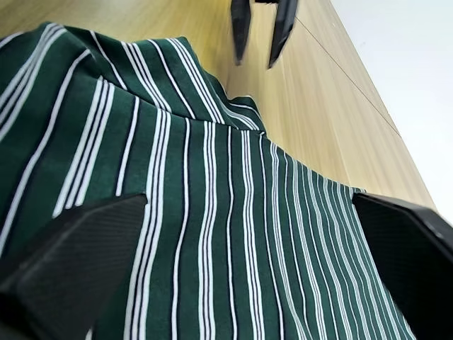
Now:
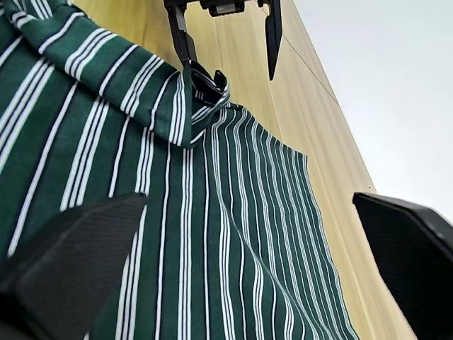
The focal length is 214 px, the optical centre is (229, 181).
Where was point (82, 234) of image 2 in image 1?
on the gripper
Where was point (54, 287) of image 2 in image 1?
on the gripper
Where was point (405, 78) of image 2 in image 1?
out of view
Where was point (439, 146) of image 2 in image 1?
out of view
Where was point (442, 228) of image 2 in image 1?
on the gripper
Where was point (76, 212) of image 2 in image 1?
on the gripper
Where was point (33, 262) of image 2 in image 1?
on the gripper
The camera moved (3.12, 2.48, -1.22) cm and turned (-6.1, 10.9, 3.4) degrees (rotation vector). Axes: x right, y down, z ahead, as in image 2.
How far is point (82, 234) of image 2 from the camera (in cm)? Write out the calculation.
Same point in image 1: it moves with the camera, so can't triangulate
Estimated depth: about 6.1 cm
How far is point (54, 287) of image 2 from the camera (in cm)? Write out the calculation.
Same point in image 1: it moves with the camera, so can't triangulate
Estimated depth: about 5.3 cm
